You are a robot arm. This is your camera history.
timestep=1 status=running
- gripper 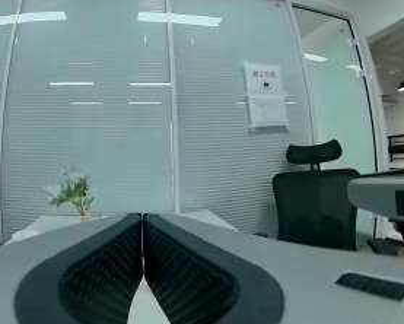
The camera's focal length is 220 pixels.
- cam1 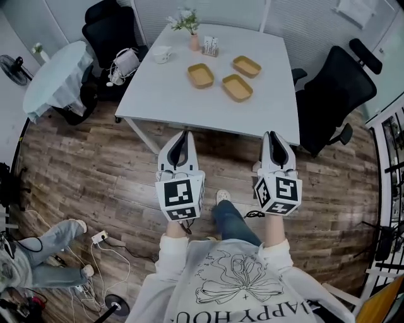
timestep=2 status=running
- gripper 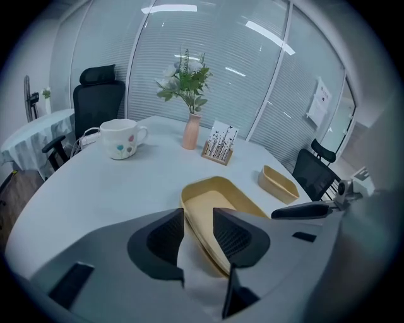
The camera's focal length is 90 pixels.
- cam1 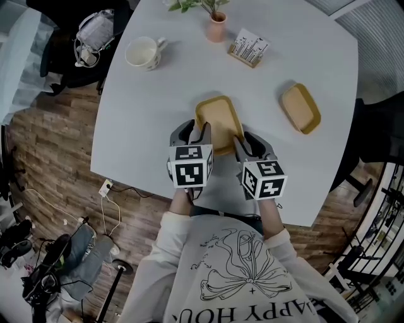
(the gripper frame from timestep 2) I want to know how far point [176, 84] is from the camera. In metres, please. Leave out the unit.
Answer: 0.23
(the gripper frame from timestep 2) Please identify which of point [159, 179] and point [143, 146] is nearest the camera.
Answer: point [159, 179]
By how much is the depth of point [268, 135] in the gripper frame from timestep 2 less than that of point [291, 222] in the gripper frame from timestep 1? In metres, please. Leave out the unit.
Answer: 0.58
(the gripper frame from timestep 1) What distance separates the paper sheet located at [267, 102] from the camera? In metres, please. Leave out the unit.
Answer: 1.55
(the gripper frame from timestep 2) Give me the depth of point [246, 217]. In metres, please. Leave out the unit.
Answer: 0.07
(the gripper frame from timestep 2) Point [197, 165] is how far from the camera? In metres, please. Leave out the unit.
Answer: 0.30
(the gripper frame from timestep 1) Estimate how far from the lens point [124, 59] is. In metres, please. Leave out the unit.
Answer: 1.21
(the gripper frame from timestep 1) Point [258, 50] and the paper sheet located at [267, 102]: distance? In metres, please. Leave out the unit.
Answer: 0.41
